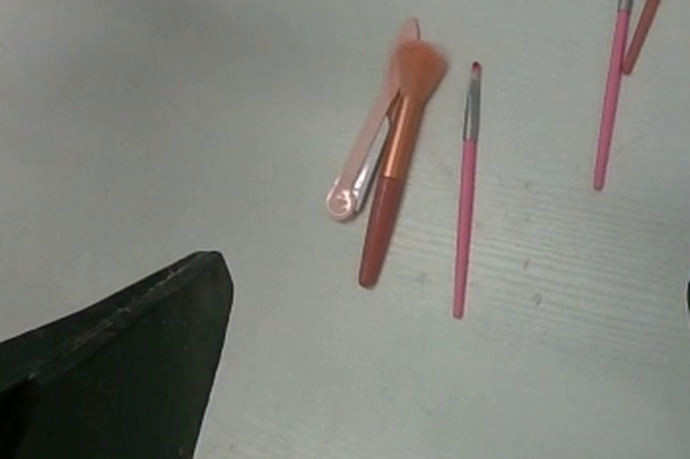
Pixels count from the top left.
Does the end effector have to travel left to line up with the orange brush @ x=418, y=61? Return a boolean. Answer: True
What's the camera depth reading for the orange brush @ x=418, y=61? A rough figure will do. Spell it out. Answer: Three hundred sixty-eight millimetres.
